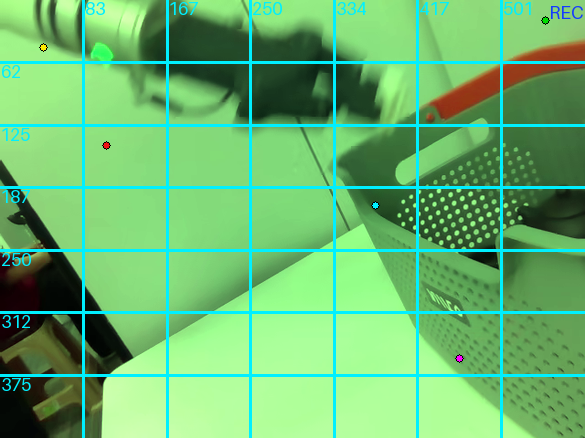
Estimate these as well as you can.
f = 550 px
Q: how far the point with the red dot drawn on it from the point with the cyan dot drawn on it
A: I get 40.7cm.
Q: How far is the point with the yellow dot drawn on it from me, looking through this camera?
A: Somewhere near 69.9cm.
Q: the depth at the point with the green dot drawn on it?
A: Maybe 62.1cm.
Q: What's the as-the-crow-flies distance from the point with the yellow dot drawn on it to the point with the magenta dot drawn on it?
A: approx 61.1cm
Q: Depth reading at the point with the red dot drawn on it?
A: Somewhere near 75.3cm.
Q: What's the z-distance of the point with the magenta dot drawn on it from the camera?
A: Roughly 43.4cm from the viewpoint.
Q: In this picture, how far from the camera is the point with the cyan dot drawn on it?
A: Roughly 53.9cm.
